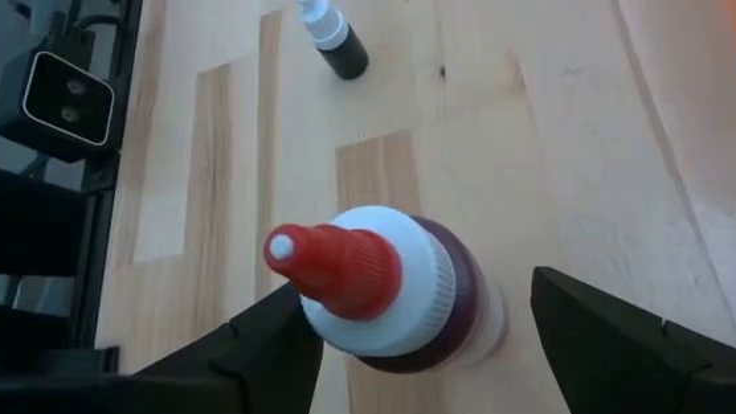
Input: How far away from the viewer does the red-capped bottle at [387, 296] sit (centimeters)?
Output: Estimated at 7.9 cm.
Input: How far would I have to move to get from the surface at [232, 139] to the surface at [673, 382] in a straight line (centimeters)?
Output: I'd say 21.5 cm.
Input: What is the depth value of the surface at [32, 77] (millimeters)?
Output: Around 225 mm.
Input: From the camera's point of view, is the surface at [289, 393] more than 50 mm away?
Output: Yes
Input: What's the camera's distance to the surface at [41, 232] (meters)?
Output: It's about 0.948 m away.
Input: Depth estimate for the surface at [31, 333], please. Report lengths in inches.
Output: Roughly 33.5 in from the viewpoint.
